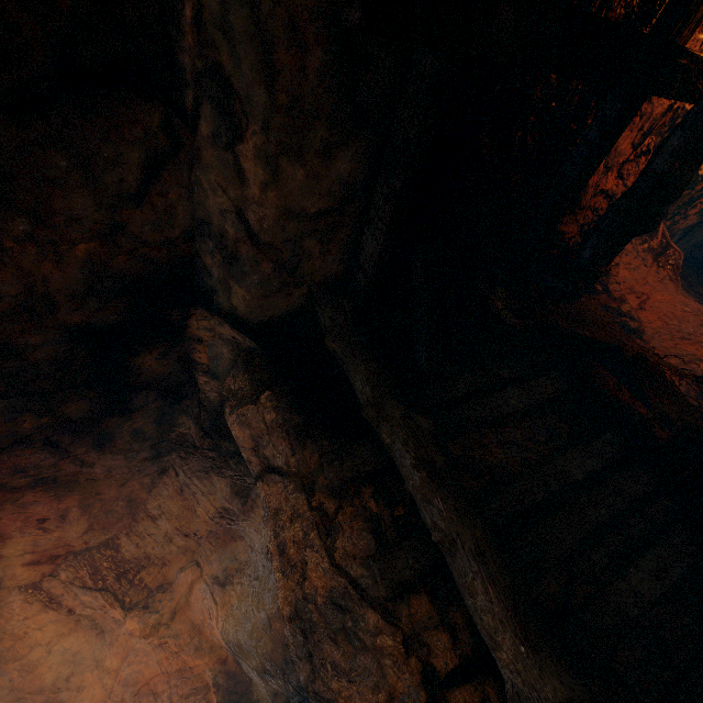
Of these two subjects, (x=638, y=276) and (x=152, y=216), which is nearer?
(x=152, y=216)

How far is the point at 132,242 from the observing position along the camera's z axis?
9.20ft

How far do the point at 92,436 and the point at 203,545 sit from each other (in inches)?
139

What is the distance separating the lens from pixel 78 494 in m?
5.23

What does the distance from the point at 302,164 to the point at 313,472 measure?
2.28 m

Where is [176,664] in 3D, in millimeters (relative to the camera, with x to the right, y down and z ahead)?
(-3327, 5935, 6676)

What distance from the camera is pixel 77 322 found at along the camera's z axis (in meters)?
3.11

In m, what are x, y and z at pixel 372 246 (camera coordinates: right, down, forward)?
(0.17, -0.82, 2.76)

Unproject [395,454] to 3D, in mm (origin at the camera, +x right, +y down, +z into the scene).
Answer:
(304, 701, 2398)

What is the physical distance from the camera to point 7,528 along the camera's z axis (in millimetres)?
5059

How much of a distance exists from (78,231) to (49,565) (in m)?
6.97

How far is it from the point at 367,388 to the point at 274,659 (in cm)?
488

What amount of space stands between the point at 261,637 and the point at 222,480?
228cm

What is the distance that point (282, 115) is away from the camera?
2133 millimetres

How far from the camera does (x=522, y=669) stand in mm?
1718

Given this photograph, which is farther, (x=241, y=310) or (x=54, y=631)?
(x=54, y=631)

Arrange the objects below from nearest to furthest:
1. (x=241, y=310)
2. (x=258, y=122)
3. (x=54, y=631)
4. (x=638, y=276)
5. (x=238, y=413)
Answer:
(x=258, y=122) < (x=241, y=310) < (x=238, y=413) < (x=638, y=276) < (x=54, y=631)

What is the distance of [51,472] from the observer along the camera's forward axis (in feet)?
14.9

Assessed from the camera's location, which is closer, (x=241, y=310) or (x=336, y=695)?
(x=336, y=695)

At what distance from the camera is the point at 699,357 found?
469cm

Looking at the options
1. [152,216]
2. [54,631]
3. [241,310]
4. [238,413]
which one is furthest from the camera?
[54,631]

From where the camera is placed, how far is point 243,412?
3432mm

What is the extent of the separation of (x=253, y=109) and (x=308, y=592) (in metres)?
3.22
